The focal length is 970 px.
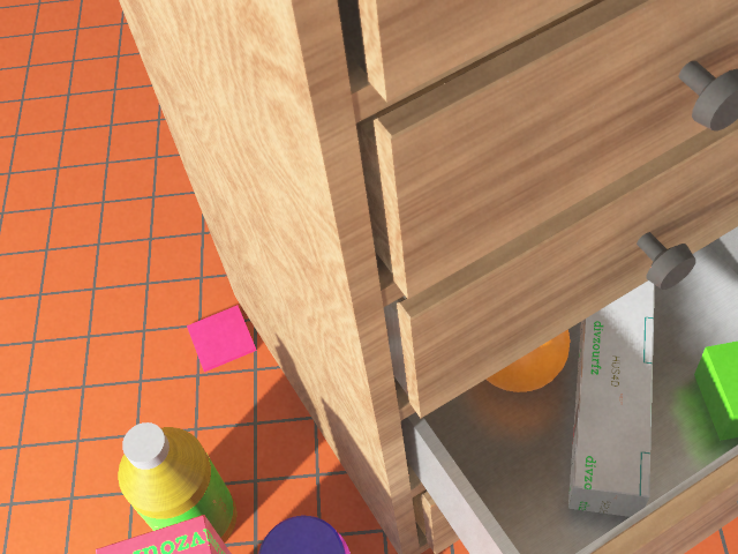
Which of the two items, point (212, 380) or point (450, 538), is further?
point (212, 380)

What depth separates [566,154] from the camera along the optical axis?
42.3cm

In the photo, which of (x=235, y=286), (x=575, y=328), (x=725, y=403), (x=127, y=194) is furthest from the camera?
(x=127, y=194)

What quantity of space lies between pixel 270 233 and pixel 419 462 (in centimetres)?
19.1

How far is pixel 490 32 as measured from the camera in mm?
335

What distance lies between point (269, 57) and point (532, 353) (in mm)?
354

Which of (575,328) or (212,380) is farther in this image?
(212,380)

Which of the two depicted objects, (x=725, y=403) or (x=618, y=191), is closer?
(x=618, y=191)

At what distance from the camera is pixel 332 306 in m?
0.489

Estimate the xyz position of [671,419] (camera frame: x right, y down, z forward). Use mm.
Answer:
(210, 99, 673)

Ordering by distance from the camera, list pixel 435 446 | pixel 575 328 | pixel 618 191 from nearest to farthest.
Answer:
pixel 618 191
pixel 435 446
pixel 575 328

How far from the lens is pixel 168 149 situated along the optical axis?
1.046 metres

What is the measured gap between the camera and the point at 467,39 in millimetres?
331

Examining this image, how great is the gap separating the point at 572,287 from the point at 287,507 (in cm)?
38.7

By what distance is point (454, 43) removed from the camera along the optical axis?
0.329 m

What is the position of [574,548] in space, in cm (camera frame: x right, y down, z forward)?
(13.4, 17.6, 63.1)

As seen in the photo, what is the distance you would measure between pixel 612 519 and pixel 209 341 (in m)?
0.422

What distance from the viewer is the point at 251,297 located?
0.806 metres

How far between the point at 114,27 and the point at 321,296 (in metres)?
0.775

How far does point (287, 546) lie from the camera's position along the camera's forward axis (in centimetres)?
66.5

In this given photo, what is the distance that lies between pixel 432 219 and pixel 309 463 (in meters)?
0.478

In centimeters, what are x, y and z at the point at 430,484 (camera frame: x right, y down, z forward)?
(4.1, 13.6, 63.9)

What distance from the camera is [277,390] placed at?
0.878m
